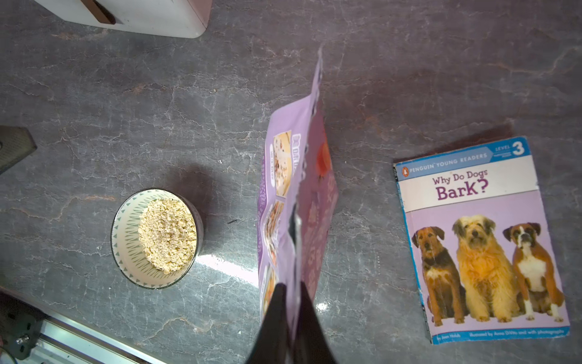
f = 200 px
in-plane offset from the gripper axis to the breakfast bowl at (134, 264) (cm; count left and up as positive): 20.2, -12.6
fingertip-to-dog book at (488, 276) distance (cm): 31.1
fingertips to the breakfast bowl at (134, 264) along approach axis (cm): 12.8
